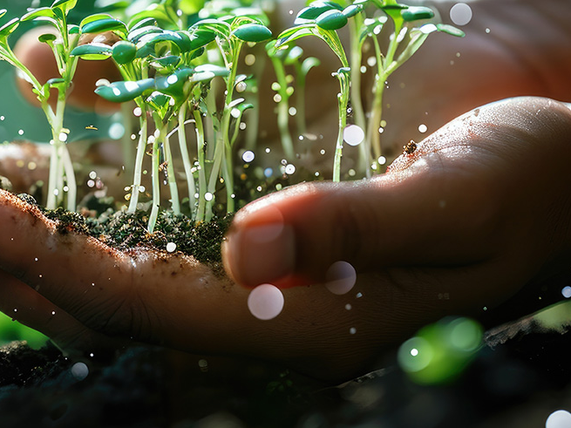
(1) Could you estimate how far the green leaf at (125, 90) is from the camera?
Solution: 0.139 meters.
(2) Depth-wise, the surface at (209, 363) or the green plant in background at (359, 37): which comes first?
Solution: The surface at (209, 363).
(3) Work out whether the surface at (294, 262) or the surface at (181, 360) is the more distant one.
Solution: The surface at (181, 360).
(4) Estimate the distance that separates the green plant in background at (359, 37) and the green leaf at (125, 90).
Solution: 0.076 meters.
